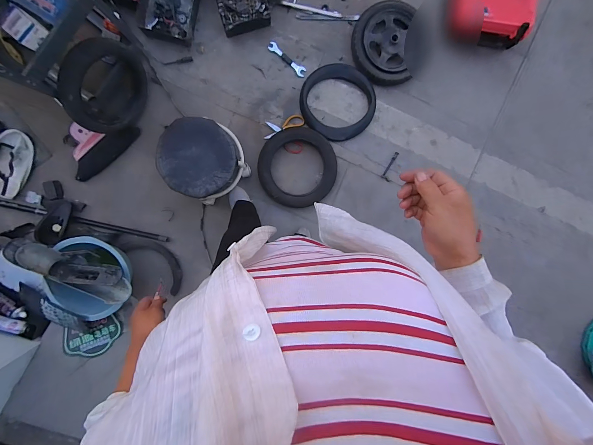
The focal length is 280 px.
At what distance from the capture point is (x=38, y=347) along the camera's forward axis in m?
1.282

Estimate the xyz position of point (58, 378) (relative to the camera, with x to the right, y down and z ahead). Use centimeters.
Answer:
(-111.1, 72.6, 131.3)

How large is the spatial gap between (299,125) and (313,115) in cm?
8.4

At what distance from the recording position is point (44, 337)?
129.5 centimetres

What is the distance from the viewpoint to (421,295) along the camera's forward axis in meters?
0.241

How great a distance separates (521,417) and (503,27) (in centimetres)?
169.9

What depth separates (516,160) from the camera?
1.436 m

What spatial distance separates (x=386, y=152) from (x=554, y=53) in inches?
39.64

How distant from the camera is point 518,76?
4.681 ft

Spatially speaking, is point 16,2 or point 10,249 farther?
point 10,249

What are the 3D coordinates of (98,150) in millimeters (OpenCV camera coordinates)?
(-889, -322, 1265)

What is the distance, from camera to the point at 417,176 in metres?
0.378

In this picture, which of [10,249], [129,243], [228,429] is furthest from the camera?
[129,243]

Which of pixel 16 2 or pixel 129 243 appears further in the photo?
pixel 129 243

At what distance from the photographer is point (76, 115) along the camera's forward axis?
1.051 metres

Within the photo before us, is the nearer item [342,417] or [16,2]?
[342,417]

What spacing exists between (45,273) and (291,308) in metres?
1.393

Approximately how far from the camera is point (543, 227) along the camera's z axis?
152.7 cm

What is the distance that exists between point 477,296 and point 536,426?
19.5 cm

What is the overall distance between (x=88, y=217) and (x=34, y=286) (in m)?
0.367

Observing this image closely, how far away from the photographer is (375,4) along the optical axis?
1.294 meters

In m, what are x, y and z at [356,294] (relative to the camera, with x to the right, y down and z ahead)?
(0.049, 0.058, 0.228)

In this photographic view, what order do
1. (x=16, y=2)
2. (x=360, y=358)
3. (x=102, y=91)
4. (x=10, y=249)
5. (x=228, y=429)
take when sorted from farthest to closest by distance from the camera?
(x=102, y=91) > (x=10, y=249) > (x=16, y=2) > (x=360, y=358) > (x=228, y=429)
